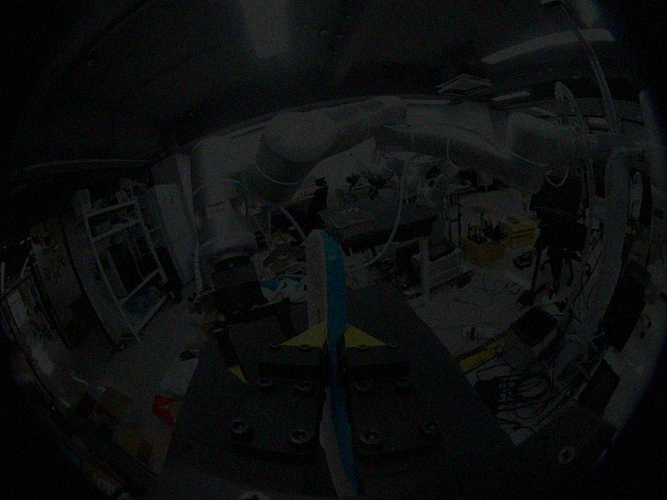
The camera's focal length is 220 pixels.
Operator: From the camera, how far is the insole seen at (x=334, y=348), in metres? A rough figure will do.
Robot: 0.1 meters.
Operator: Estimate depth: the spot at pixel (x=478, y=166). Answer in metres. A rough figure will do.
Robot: 0.5 meters.
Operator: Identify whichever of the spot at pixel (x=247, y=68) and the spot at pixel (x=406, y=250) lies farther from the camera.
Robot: The spot at pixel (x=247, y=68).
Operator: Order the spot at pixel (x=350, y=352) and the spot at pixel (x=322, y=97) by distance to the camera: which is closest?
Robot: The spot at pixel (x=350, y=352).
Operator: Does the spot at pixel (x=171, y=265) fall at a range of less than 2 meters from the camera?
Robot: No.
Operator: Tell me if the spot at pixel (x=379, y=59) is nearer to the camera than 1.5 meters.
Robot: No.
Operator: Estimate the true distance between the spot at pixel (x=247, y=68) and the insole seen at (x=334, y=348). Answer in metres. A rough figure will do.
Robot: 4.2 meters.
